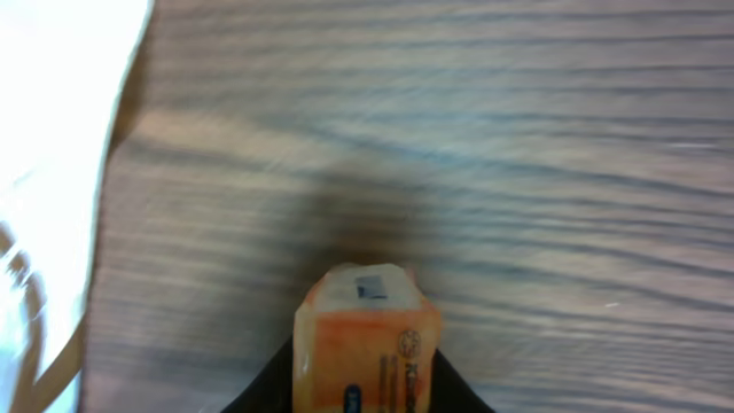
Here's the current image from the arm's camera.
so is the orange packet at (368, 320) more than 0.5 inches from the fingertips in a straight line or what? Reply YES or NO. Answer: YES
Express, in the camera's frame, the shift needed to bring the printed barcode at (371, 287) to the location of the orange packet at (368, 320): left/right, up/down, forward/back. Give it in inches. Use signs: + is right and down and forward. Answer: [0.0, 0.1, -0.6]
